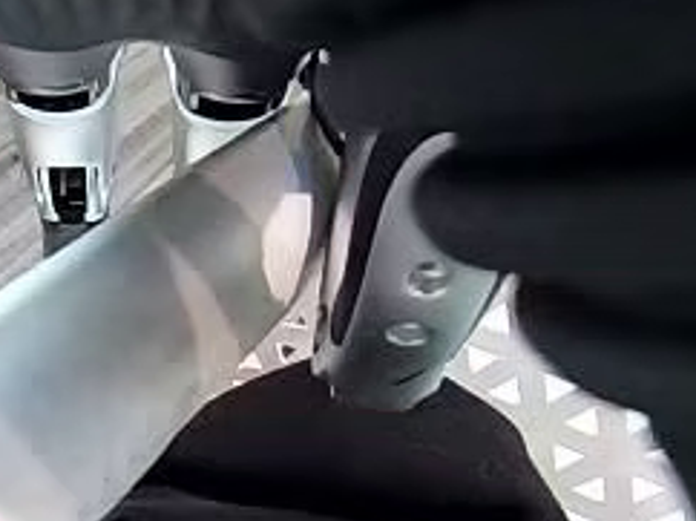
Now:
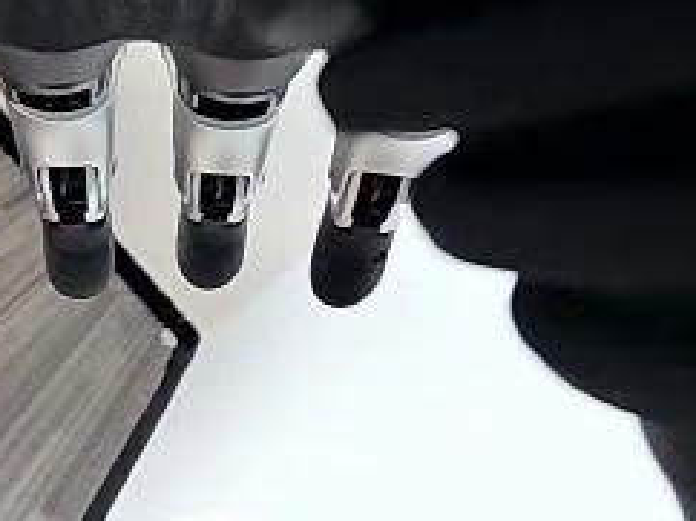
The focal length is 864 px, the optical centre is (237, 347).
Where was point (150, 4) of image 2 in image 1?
on the gripper
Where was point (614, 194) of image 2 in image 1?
on the gripper
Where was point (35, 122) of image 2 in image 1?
on the gripper
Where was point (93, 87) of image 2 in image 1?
on the gripper
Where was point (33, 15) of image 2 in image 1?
on the gripper
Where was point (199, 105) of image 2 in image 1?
on the gripper
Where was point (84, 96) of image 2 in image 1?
on the gripper
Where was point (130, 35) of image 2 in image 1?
on the gripper
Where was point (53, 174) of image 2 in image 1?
on the gripper
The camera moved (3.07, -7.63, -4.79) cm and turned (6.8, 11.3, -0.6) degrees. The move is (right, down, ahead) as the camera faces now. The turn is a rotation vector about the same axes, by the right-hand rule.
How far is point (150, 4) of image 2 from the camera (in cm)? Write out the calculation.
In image 1: it moves with the camera, so can't triangulate
Estimated depth: about 7.8 cm
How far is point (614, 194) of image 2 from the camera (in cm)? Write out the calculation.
In image 1: it moves with the camera, so can't triangulate
Estimated depth: about 5.8 cm
